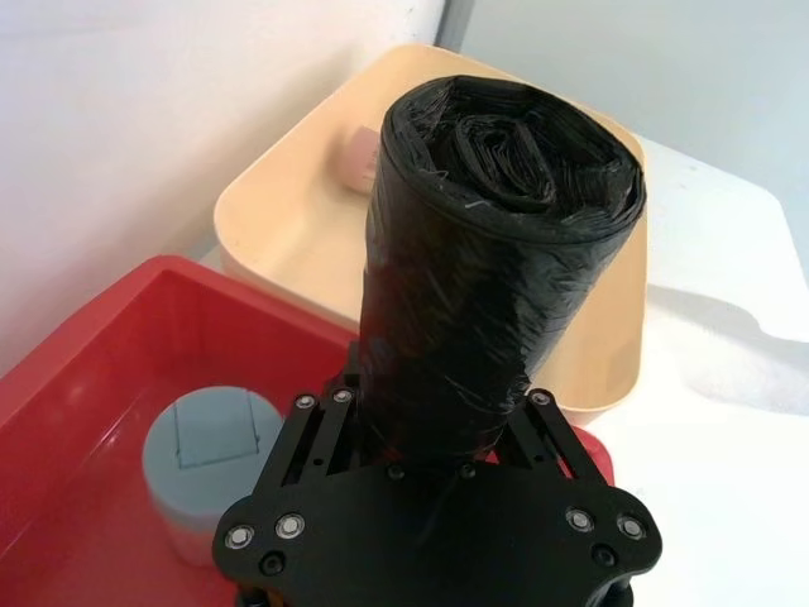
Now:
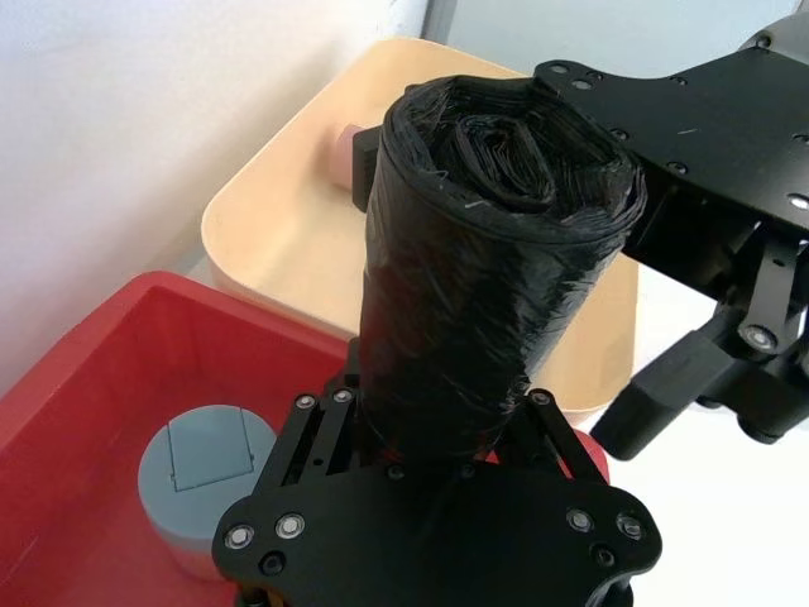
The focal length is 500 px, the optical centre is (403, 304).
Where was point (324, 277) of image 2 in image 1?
[331, 274]
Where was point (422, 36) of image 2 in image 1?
[436, 44]
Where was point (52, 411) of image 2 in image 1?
[59, 386]
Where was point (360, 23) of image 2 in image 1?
[376, 29]
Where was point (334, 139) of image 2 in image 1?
[345, 141]
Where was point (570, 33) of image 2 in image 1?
[582, 47]
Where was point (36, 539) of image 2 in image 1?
[35, 518]
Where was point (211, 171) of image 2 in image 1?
[224, 164]
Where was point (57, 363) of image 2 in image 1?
[66, 339]
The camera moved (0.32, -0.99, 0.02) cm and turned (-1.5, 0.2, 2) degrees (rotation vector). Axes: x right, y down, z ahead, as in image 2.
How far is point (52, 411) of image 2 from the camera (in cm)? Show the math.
Match in image 1: (59, 386)
Lens distortion: small
Corrected for the turn = (59, 386) rotated by (1.5, -0.2, -2) degrees = (61, 385)
Disparity in y = 385 − 411 = -26 px
Pixels from centre = 385 − 304 = 81 px
Depth = (focal length × move down − pixels from centre × move ahead) ÷ disparity = (500 × (-0.99) − 81 × 0.02) ÷ (-26) = (-495 − 1.62) ÷ (-26) = -496.62 ÷ (-26) = 19.1 cm
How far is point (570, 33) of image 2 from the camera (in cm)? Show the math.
Match in image 1: (582, 47)
Lens distortion: small
Corrected for the turn = (582, 47) rotated by (1.5, -0.2, -2) degrees = (573, 24)
Disparity in y = 24 − 33 = -9 px, too small to triangulate
Depth by eye ≈ 60.4 cm
